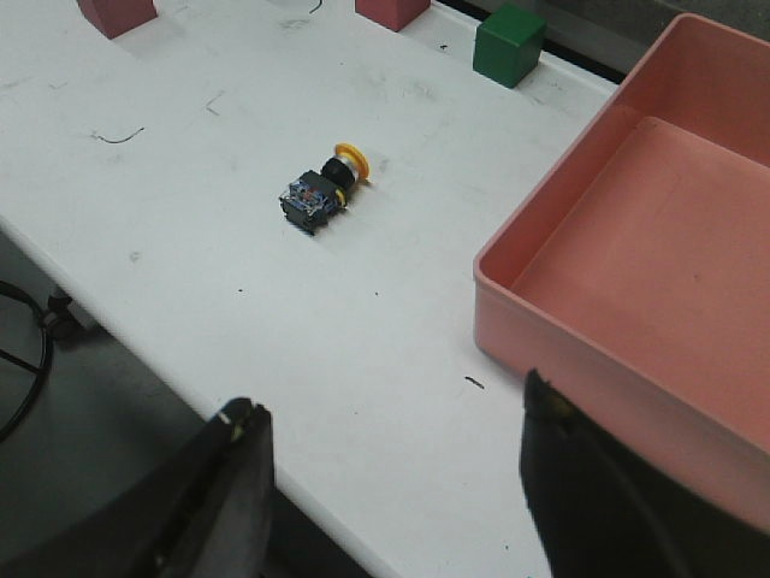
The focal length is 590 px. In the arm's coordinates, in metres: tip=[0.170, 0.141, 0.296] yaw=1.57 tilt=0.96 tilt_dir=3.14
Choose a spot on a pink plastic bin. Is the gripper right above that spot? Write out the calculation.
Pink plastic bin: at (623, 282)
Going straight down, the gripper lands: below the image
Gap right in the image ≈ 0.178 m
Gap up in the image ≈ 0.211 m
Image right, in the arm's axes = (cos(yaw), sin(yaw)) = (cos(1.57), sin(1.57)) = (0.001, 1.000)
Image up, in the arm's axes = (-sin(yaw), cos(yaw)) = (-1.000, 0.001)
Move = gap right × image right + gap up × image up = 0.178 × (0.001, 1.000) + 0.211 × (-1.000, 0.001) = (-0.211, 0.178) m
Target = tip + move = (0.170, 0.141) + (-0.211, 0.178) = (-0.041, 0.319) m
Length of the move = √((-0.211)² + 0.178²) = 0.276 m
Lined up (within 0.02 m)? 0.276 ≥ 0.02, so no
